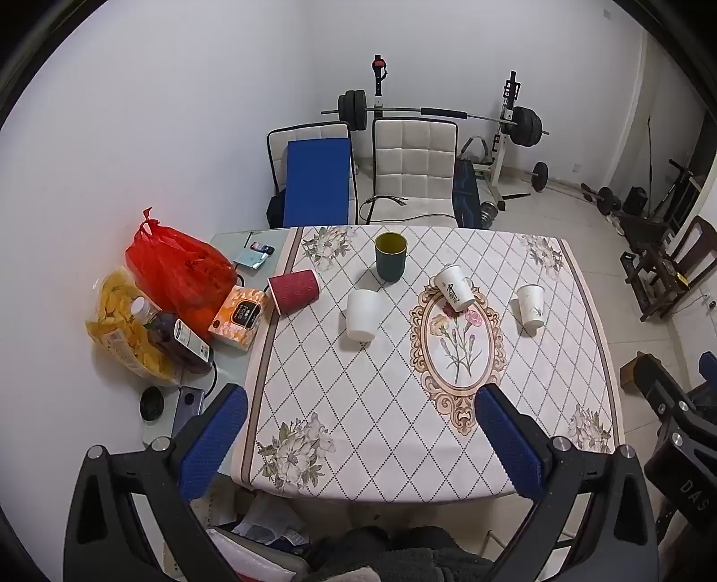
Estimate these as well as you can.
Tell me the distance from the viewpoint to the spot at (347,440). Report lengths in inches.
Roughly 18.3 in from the viewpoint.

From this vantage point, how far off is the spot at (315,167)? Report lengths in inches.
44.8 in from the camera.

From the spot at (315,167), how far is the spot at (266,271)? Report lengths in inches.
Around 27.0 in, point to point.

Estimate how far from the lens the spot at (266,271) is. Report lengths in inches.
The spot at (266,271) sits about 28.2 in away.

